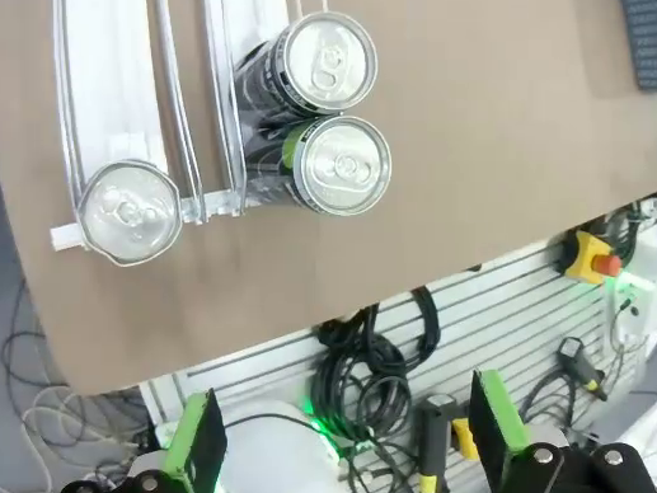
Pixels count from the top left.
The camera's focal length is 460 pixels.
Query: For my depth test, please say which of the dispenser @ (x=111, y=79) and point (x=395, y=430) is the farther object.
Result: point (x=395, y=430)
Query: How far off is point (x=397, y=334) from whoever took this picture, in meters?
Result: roughly 0.629 meters
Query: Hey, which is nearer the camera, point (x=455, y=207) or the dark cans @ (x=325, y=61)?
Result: the dark cans @ (x=325, y=61)
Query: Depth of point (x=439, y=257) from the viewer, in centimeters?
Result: roughly 46.6 centimeters
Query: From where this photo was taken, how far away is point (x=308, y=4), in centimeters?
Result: roughly 36.8 centimeters
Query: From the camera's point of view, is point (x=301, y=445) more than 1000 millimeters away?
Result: nope
